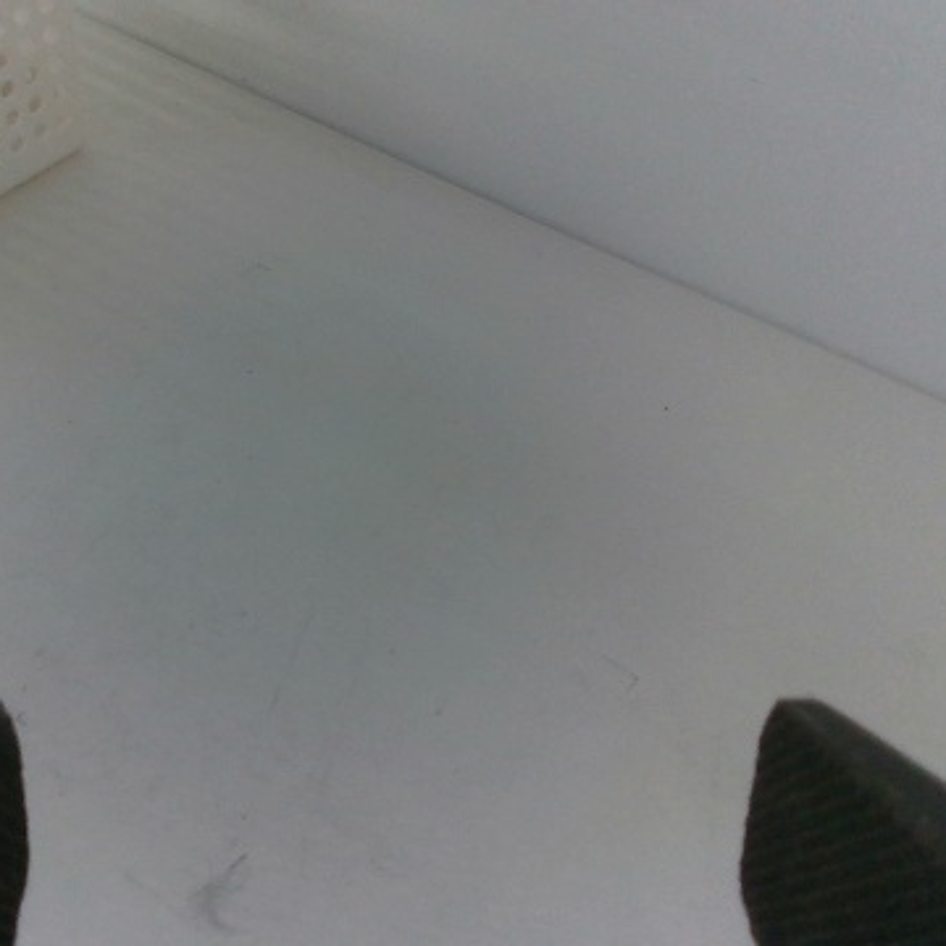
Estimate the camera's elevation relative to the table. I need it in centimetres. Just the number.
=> 38.6
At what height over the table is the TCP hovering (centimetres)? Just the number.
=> 27.5
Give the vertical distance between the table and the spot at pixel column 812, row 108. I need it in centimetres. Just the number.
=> 11.7
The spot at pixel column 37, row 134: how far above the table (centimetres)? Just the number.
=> 2.3
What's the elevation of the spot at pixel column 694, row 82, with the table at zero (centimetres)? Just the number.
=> 10.9
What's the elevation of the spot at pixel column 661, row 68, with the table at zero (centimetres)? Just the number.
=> 10.9
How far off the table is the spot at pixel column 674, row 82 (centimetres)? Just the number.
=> 10.5
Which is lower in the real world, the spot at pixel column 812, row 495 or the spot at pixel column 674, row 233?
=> spot at pixel column 812, row 495
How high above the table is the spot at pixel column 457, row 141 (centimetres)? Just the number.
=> 2.7
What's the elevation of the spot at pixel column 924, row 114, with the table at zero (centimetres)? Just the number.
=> 13.1
